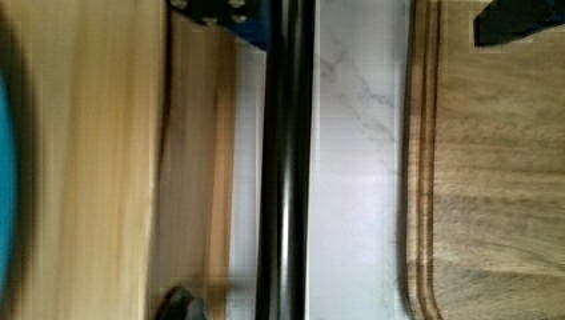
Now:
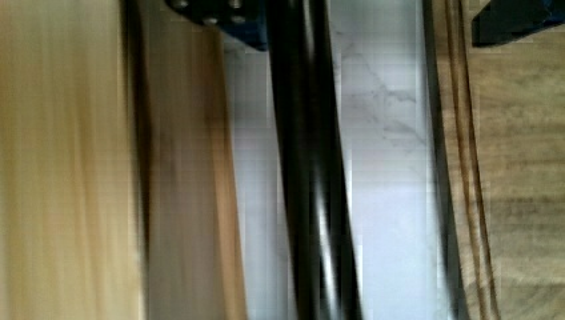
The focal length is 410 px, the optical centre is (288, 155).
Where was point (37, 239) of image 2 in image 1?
[87, 164]
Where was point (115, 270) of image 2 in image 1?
[136, 190]
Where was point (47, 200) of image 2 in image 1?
[96, 139]
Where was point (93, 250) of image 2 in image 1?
[123, 175]
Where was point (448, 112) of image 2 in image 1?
[415, 118]
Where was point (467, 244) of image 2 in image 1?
[414, 227]
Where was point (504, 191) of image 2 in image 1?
[452, 188]
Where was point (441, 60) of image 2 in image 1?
[416, 73]
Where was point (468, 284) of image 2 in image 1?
[410, 260]
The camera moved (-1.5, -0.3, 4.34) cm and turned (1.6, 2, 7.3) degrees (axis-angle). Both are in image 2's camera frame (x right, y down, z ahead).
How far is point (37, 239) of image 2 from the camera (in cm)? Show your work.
In image 1: (87, 164)
Lens distortion: small
Without the rotation = (87, 164) rotated by (-1.6, -2, -7.3) degrees = (72, 203)
Shift in y = 203 − 239 = -36 px
Pixels from centre = 203 − 155 = 48 px
Depth = (focal length × move down − pixels from centre × move ahead) ÷ shift = (410 × (-0.3) − 48 × 4.34) ÷ (-36) = (-123 − 208.32) ÷ (-36) = -331.32 ÷ (-36) = 9.2 cm
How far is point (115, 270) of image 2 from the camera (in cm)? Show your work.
In image 1: (136, 190)
Lens distortion: small
Without the rotation = (136, 190) rotated by (-1.6, -2, -7.3) degrees = (126, 222)
Shift in y = 222 − 270 = -48 px
Pixels from centre = 222 − 155 = 67 px
Depth = (focal length × move down − pixels from centre × move ahead) ÷ shift = (410 × (-0.3) − 67 × 4.34) ÷ (-48) = (-123 − 290.78) ÷ (-48) = -413.78 ÷ (-48) = 8.6 cm
